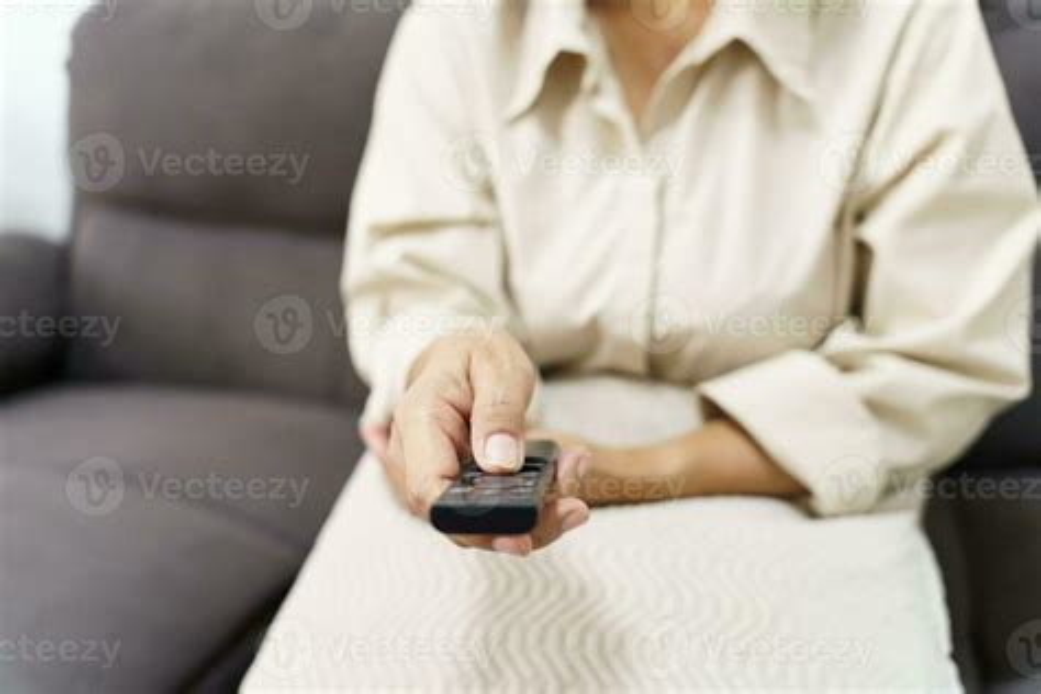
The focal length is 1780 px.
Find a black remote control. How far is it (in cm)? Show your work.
Position in the image: (497, 497)
Opposite edges: (435, 525), (554, 468)
Apparent size = √((554 − 435)² + (525 − 468)²) = 132 px
Actual size ≈ 5.5 cm
Distance = focal length × actual size / apparent size = 1780 × 5.5 / 132 = 74.2 cm
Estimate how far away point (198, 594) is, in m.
1.008
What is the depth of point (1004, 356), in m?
0.924
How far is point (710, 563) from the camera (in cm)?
86.2
